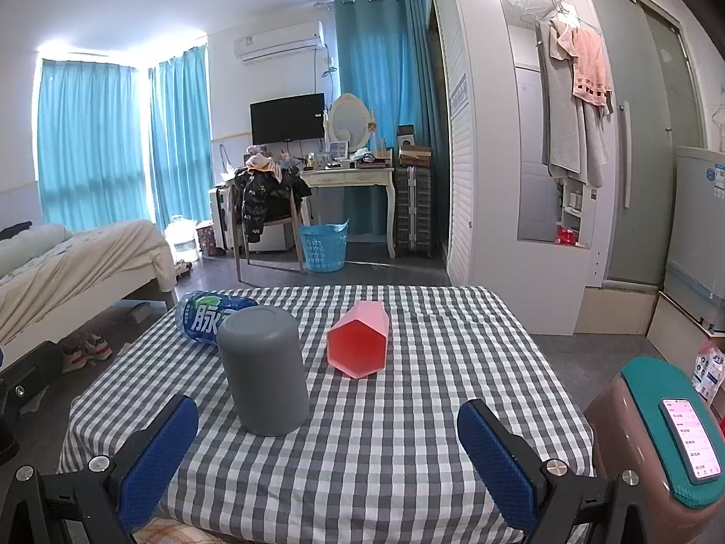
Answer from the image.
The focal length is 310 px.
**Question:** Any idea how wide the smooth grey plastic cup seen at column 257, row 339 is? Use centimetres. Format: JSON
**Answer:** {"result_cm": 6.5}

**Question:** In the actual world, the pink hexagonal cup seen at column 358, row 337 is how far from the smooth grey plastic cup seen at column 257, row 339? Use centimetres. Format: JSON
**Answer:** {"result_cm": 11.9}

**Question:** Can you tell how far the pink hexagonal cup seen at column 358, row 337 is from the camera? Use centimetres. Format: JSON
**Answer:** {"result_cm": 31.6}

